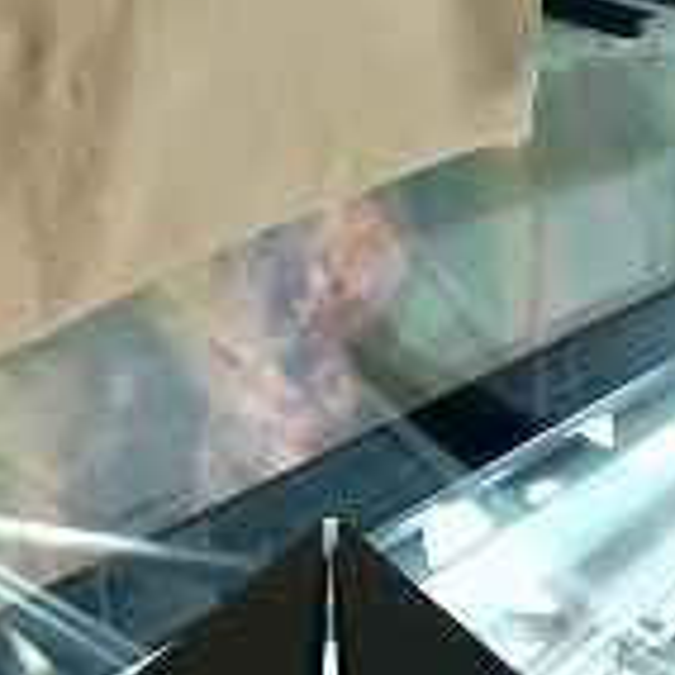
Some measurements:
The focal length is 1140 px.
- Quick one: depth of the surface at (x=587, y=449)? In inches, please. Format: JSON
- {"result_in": 22.3}
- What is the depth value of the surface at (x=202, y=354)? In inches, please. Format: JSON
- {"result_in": 14.9}
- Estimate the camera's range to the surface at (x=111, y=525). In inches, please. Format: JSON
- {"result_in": 14.3}
